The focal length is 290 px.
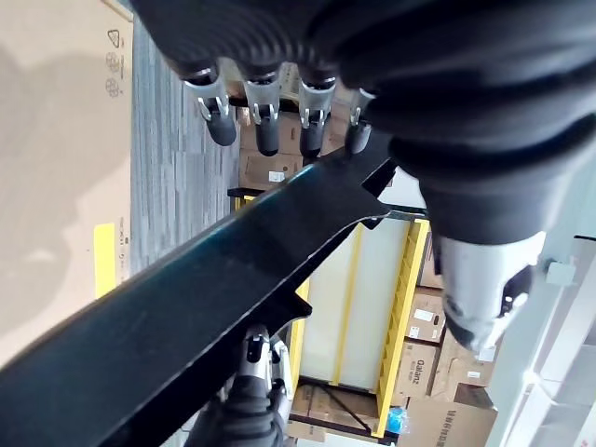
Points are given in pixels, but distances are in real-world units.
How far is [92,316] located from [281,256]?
0.080 meters

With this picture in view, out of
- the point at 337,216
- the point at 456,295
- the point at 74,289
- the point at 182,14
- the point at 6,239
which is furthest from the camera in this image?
the point at 74,289

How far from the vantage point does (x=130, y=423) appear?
0.209 metres

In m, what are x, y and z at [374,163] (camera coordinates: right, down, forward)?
(0.048, -0.052, 0.197)

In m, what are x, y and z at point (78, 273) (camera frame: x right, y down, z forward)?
(-0.282, 0.043, 0.364)

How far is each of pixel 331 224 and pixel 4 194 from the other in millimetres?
307

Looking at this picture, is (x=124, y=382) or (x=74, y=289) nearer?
(x=124, y=382)

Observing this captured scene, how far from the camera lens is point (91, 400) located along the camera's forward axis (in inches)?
3.96

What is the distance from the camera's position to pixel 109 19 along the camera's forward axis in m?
0.333

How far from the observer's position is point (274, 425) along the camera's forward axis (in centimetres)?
20.6

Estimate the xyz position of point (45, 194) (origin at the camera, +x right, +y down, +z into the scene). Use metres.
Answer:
(-0.267, -0.047, 0.300)

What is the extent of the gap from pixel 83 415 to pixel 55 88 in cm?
33.6

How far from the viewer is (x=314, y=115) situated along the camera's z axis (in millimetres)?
169

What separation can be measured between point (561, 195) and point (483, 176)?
21 millimetres

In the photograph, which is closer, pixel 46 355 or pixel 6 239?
pixel 46 355

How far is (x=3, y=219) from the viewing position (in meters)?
0.265

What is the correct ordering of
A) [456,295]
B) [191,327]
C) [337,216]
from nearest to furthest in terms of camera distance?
1. [456,295]
2. [191,327]
3. [337,216]

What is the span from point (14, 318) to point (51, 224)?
0.334ft

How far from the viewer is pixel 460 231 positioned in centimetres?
7.6

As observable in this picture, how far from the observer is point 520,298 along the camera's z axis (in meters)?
0.091

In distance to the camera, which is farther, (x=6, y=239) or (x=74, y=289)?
(x=74, y=289)

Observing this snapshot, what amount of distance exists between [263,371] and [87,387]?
12.1cm

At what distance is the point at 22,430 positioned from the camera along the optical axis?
3.63 inches
